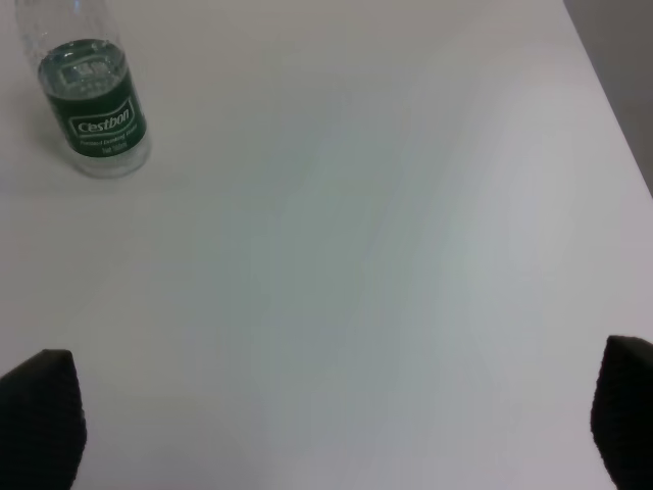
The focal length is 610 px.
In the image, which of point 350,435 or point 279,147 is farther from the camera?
point 279,147

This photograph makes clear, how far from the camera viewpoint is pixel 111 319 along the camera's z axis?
14.19 inches

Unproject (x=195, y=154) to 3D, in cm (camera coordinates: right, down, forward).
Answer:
(-9.3, -6.8, 44.3)

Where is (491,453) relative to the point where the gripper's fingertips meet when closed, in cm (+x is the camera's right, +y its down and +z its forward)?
(8.1, 7.4, 19.7)

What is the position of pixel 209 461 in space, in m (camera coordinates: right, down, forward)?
(-0.058, 0.107, 0.311)

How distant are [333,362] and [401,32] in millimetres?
329

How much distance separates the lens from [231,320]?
36.2 cm

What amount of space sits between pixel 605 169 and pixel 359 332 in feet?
0.754

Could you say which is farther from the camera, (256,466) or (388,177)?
(388,177)

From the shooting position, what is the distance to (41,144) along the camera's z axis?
444 millimetres

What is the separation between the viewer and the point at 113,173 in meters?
0.414

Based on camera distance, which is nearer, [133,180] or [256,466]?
[256,466]

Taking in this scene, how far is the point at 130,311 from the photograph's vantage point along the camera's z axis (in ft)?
1.193

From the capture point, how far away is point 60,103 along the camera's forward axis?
0.359 m

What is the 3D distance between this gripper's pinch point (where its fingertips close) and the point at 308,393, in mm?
221

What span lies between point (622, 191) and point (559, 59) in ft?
0.509

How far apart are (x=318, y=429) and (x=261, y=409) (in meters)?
0.032

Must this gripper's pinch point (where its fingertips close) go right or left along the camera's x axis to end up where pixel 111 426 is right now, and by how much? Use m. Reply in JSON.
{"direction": "left", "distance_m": 0.115}

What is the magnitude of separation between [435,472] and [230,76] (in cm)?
33.9

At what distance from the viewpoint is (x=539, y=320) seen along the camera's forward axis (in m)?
0.368

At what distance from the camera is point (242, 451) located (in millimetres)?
315

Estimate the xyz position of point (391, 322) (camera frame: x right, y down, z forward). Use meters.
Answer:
(0.040, 0.043, 0.364)

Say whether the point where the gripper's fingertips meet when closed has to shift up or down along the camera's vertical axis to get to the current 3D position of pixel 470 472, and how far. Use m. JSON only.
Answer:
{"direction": "down", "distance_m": 0.081}

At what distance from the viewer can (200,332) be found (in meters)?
0.357

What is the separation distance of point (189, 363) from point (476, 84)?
32.5 cm
